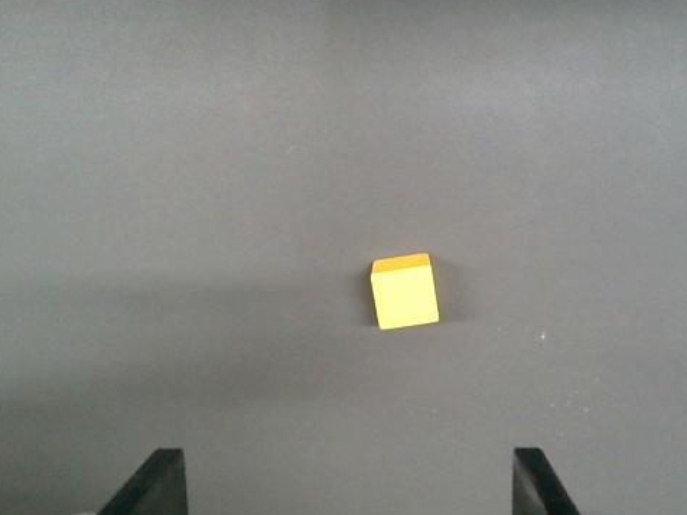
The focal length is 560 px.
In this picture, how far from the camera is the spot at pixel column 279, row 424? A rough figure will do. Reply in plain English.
As far as I can tell, the spot at pixel column 279, row 424 is 22 in from the camera.

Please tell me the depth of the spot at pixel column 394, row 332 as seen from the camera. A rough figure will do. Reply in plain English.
The spot at pixel column 394, row 332 appears at a camera distance of 20 in.

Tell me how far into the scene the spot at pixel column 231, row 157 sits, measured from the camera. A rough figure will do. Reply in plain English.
From the lens, the spot at pixel column 231, row 157 is about 20 in away.

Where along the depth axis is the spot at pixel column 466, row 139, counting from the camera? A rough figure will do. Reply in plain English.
The range from the camera to the spot at pixel column 466, row 139 is 19 in.

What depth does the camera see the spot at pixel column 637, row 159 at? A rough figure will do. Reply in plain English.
The camera depth at the spot at pixel column 637, row 159 is 18 in.

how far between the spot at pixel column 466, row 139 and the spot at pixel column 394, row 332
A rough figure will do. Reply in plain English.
Measured in 3D, the distance from the spot at pixel column 466, row 139 to the spot at pixel column 394, row 332 is 7 in.

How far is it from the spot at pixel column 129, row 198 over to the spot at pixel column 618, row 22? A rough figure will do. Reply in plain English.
The spot at pixel column 618, row 22 lies at a distance from the spot at pixel column 129, row 198 of about 17 in.

